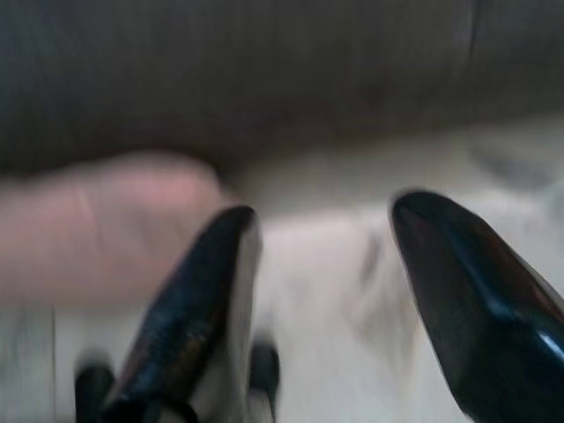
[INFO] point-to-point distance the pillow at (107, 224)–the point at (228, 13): 24 centimeters
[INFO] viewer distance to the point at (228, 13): 28 centimeters
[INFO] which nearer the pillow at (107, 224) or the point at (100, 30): the point at (100, 30)
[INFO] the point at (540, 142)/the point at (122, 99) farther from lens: the point at (540, 142)
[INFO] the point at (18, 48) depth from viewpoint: 28 centimeters
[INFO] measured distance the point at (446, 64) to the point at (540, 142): 62 centimeters
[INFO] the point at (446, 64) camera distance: 33 centimeters
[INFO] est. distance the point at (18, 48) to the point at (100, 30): 7 centimeters
